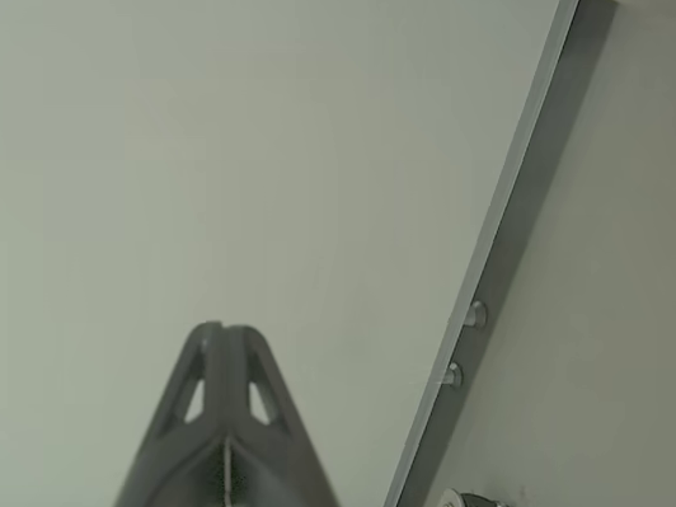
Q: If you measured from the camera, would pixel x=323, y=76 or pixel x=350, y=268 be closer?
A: pixel x=323, y=76
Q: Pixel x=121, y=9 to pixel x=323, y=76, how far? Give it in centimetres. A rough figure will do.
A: 20
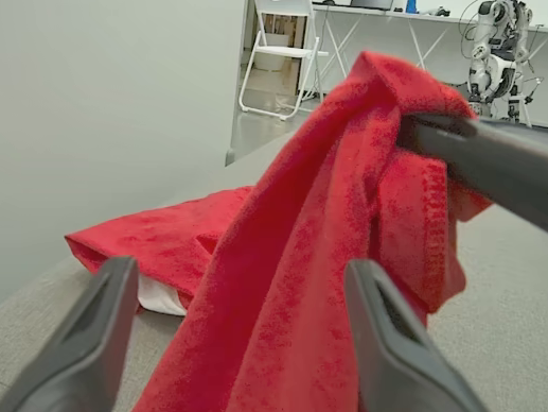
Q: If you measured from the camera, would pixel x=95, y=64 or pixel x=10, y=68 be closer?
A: pixel x=10, y=68
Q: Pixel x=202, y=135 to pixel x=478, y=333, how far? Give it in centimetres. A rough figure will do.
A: 97
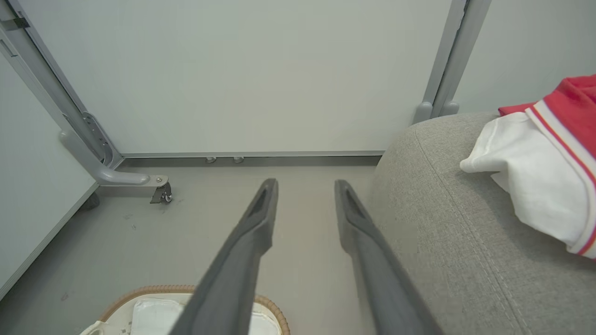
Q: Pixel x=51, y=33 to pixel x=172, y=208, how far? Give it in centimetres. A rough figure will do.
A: 52
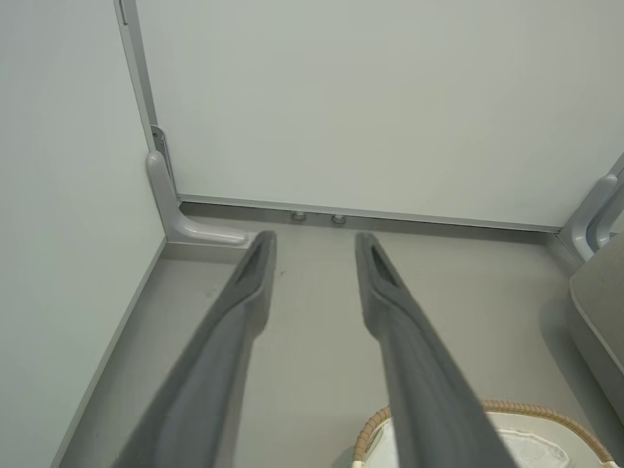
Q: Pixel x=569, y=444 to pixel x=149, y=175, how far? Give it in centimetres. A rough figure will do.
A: 67
